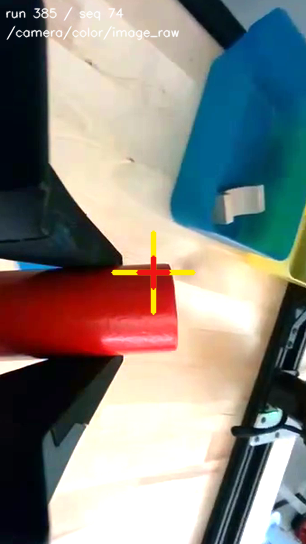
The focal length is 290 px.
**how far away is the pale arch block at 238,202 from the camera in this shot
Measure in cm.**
31.3 cm.

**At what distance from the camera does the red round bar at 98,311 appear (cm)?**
8.5 cm.

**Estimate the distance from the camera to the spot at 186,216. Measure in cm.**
27.3 cm.

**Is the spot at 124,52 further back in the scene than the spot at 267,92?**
No.

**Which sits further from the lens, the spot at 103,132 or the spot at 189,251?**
The spot at 189,251.

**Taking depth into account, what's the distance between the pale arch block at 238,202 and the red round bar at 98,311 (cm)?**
26.6 cm.

